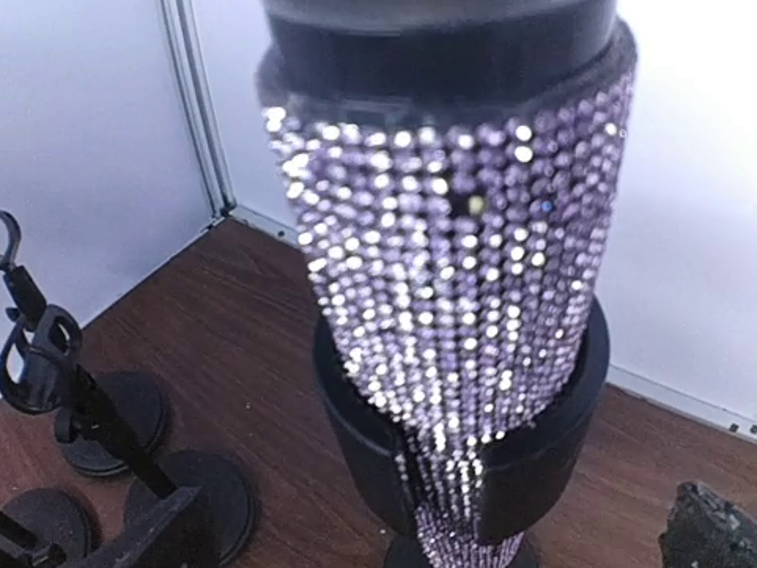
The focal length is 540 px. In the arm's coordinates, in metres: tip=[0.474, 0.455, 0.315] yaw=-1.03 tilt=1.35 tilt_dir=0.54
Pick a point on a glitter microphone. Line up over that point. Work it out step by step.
Glitter microphone: pixel (447, 73)
Where the gripper would land: (441, 524)
Error right in the picture: about 0.001 m
Error up in the picture: about -0.001 m
Picture right, in the arm's axes = (cos(yaw), sin(yaw)) = (cos(-1.03), sin(-1.03)) = (0.515, -0.857)
Picture up, in the arm's axes = (-sin(yaw), cos(yaw)) = (0.857, 0.515)
Move = error right * picture right + error up * picture up = 0.001 * (0.515, -0.857) + (-0.001) * (0.857, 0.515) = (0.000, -0.001) m
Goal = tip + move = (0.474, 0.455) + (0.000, -0.001) = (0.474, 0.454) m
Length of the move = sqrt(0.000^2 + (-0.001)^2) = 0.001 m
Lined up before moving (within 0.02 m)? 0.001 < 0.02, so yes
